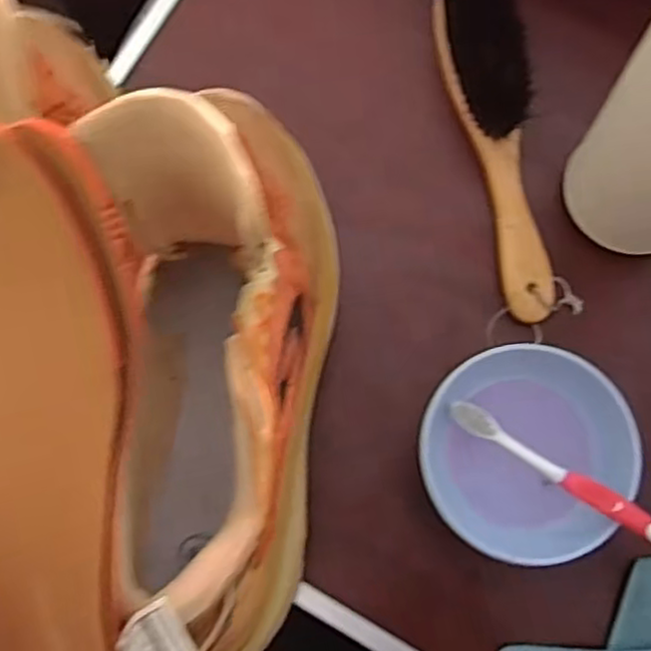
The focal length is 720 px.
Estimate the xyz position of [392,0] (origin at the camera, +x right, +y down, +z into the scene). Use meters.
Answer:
(0.045, -0.215, 0.476)

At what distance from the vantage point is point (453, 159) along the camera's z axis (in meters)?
0.465

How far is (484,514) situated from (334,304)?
0.487ft

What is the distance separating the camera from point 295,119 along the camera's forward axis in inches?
18.49

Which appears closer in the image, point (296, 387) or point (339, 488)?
point (296, 387)

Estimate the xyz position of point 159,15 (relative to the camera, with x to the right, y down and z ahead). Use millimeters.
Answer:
(-110, -207, 490)

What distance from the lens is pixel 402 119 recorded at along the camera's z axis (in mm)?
470

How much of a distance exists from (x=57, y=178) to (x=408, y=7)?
287 mm

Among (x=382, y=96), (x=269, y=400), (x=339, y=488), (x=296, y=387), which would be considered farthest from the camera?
(x=382, y=96)

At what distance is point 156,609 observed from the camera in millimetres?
297

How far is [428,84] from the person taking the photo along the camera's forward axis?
1.532ft

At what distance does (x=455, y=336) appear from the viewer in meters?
0.443

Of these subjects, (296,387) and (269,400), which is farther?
(296,387)

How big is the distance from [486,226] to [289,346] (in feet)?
0.540

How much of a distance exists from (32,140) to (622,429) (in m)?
0.309

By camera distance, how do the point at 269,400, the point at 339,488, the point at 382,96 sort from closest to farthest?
the point at 269,400 → the point at 339,488 → the point at 382,96

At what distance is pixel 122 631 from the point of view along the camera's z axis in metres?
0.289

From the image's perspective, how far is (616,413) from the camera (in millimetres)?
372

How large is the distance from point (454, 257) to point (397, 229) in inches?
1.63

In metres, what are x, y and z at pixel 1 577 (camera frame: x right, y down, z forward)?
(-0.132, 0.103, 0.306)

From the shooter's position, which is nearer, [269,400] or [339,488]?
[269,400]

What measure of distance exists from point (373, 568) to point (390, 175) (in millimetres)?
245

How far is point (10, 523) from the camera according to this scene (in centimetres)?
30.5
